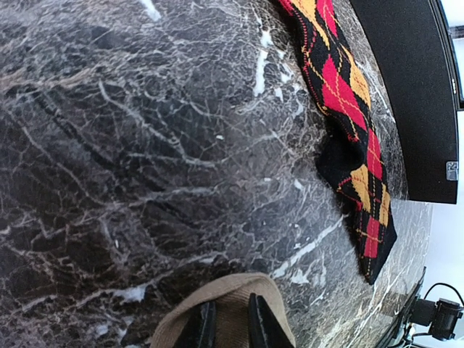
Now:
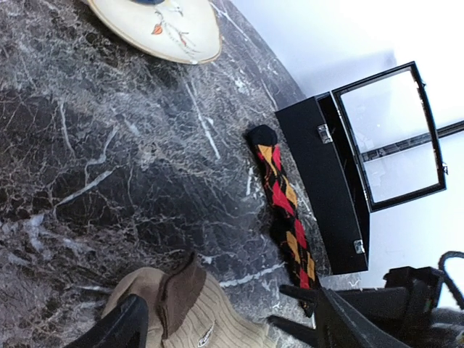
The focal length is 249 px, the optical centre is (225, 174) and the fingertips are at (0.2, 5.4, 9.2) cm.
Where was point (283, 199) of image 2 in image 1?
[345, 93]
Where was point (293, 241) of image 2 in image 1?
[363, 175]
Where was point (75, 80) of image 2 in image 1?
out of view
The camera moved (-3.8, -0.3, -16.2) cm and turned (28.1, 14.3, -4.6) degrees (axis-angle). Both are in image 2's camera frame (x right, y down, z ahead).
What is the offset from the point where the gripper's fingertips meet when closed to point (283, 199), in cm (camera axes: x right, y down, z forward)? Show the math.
Match in image 1: (345, 93)
Lens distortion: too large to triangulate
Depth by eye: about 32.6 cm
Right of the camera = (x - centre x) * depth / focal length = (283 - 225) * 32.6 / 249 = 7.6 cm
Down from the camera = (y - centre y) * depth / focal length = (199 - 174) * 32.6 / 249 = 3.3 cm
Offset = (right, down, depth) - fingertips = (7.6, 3.3, 32.6) - (0.2, 5.4, 9.2) = (7.4, -2.1, 23.4) cm
Is that point where the fingertips would close? no
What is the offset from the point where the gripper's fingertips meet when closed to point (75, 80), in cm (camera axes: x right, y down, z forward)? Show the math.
Match in image 1: out of view, so can't triangulate
Depth by eye: about 14.2 cm
Right of the camera: about -10.4 cm
Down from the camera: about -6.5 cm
Offset = (right, down, depth) - fingertips = (-10.4, -6.5, 14.2) - (0.2, 5.4, 9.2) = (-10.6, -11.9, 5.0) cm
Is that point where the fingertips would close? no
